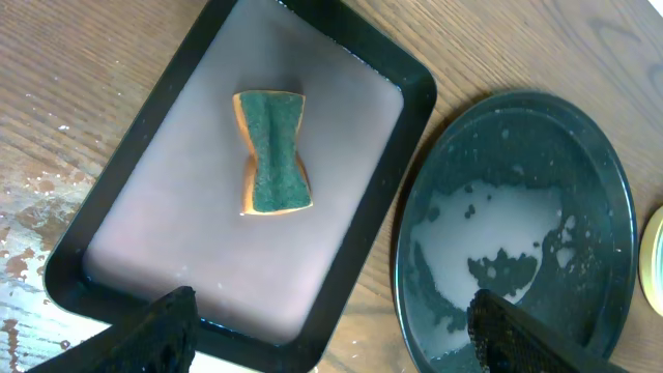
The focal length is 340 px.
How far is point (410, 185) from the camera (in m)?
0.32
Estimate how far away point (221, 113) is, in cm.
25.8
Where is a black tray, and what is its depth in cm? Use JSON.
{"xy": [359, 230], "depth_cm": 28.6}
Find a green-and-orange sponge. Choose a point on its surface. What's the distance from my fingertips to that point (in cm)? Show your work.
Where the fingertips would meet: pixel (330, 306), depth ≈ 9.5 cm
Green-and-orange sponge: pixel (271, 152), depth ≈ 24.5 cm
Ahead = object depth - fingertip depth = 24.5 - 9.5 = 15.0 cm
Right of the fingertips ≈ -4.4 cm
Down from the fingertips ≈ -5.9 cm
Total distance = √(ahead² + right² + down²) = √(15.0² + (-4.4)² + (-5.9)²) = 16.7 cm
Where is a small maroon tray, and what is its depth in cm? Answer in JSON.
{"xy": [177, 207], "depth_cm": 24.6}
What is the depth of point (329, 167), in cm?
29.1
